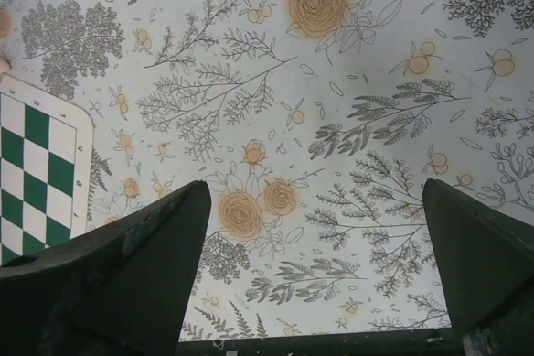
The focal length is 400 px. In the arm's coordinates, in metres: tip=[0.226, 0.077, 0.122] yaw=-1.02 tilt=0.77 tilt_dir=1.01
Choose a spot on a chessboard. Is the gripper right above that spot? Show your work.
Chessboard: at (8, 158)
Where the gripper would land: (391, 134)
Gap right in the image ≈ -0.411 m
Gap up in the image ≈ -0.052 m
Image right, in the arm's axes = (cos(yaw), sin(yaw)) = (cos(-1.02), sin(-1.02)) = (0.523, -0.852)
Image up, in the arm's axes = (-sin(yaw), cos(yaw)) = (0.852, 0.523)
Move = gap right * image right + gap up * image up = -0.411 * (0.523, -0.852) + (-0.052) * (0.852, 0.523) = (-0.259, 0.323) m
Goal = tip + move = (0.226, 0.077) + (-0.259, 0.323) = (-0.033, 0.400) m
Distance to move = sqrt((-0.259)^2 + 0.323^2) = 0.414 m
Lined up (within 0.02 m)? 0.414 >= 0.02, so no
